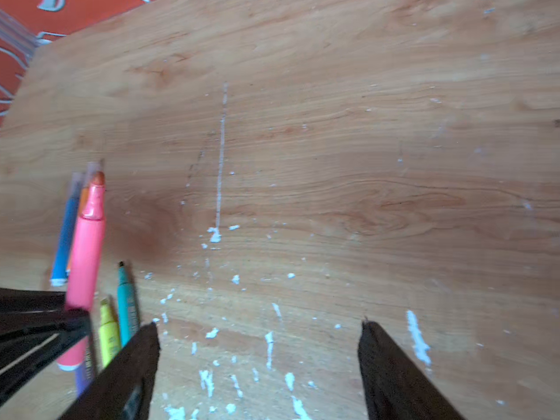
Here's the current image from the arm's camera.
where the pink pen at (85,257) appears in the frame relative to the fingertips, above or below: above
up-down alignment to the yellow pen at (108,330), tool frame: 16.7 cm down
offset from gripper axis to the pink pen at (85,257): 10.1 cm to the left; 3.5 cm down
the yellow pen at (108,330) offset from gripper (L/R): 14.0 cm to the left
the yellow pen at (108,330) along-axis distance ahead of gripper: 12.6 cm
